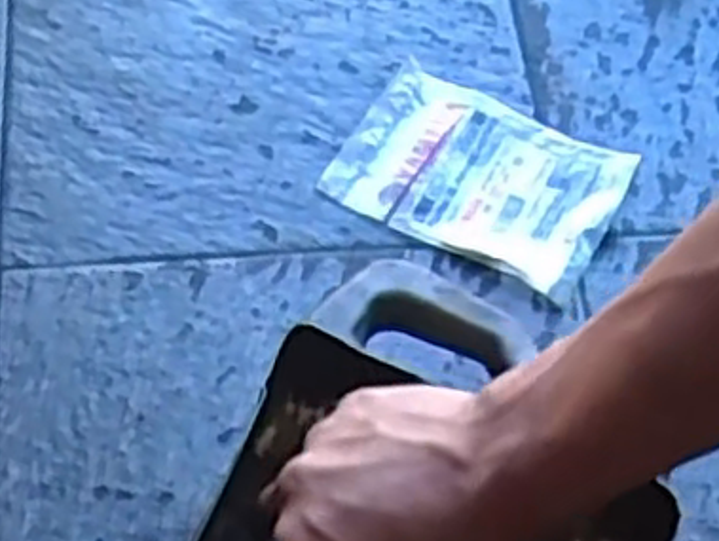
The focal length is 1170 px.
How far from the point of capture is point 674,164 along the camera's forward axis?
65.1 cm

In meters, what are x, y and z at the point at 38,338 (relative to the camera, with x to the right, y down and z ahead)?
(-0.158, 0.034, 0.572)

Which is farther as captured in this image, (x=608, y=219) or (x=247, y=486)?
(x=608, y=219)

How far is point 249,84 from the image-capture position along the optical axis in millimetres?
661

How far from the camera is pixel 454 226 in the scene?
61.6 cm

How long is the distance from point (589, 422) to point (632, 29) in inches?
14.81

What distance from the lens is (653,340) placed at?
0.371 meters

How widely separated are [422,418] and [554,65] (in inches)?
12.41

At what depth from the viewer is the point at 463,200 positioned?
0.629 m

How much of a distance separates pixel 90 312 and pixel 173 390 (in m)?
0.061

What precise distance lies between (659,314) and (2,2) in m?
0.463

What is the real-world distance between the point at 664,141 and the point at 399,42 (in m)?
0.161

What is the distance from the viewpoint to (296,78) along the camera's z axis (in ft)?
2.181

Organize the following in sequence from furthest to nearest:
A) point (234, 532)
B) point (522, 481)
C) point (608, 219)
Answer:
1. point (608, 219)
2. point (234, 532)
3. point (522, 481)

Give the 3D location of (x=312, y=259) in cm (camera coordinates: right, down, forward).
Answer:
(-2.5, -0.6, 60.6)

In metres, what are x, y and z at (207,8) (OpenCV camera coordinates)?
(-0.089, -0.153, 0.687)

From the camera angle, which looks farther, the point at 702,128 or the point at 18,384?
the point at 702,128

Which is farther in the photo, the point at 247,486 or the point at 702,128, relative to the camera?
the point at 702,128

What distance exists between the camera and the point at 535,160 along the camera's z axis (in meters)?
0.645

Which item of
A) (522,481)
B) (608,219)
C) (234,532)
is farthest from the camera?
(608,219)

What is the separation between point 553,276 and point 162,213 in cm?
20.6

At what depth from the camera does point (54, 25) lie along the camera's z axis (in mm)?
671

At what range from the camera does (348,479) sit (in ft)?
1.407
